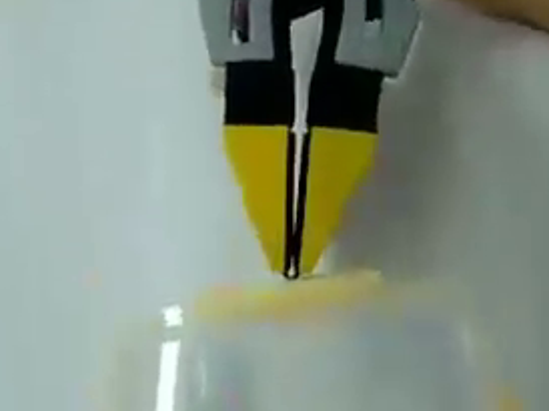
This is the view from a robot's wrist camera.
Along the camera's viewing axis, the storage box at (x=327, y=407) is 177 mm out.
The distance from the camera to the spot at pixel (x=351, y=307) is 191 mm.
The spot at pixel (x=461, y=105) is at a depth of 223 mm.
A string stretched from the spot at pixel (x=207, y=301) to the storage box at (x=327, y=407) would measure 77 mm.
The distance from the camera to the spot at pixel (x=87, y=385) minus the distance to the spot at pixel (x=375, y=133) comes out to 62 mm.
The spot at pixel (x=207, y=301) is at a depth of 200 mm.
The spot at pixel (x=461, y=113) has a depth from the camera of 221 mm.
